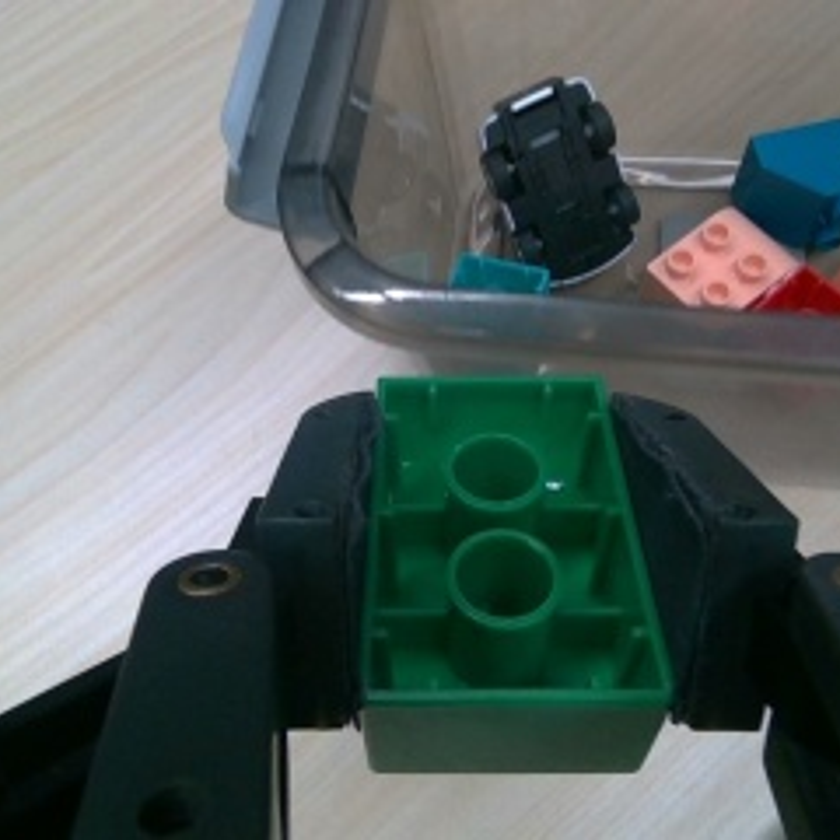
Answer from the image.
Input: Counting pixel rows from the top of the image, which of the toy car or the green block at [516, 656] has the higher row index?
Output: The green block.
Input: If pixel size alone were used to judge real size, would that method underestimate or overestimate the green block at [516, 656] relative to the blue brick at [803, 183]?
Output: Overestimate.
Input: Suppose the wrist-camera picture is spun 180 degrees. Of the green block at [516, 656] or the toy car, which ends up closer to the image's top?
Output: The green block.
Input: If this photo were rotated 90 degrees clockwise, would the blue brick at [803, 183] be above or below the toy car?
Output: Below.
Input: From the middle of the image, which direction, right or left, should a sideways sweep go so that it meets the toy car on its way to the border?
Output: Right.
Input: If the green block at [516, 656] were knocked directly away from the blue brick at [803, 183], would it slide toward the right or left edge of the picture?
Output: Left.
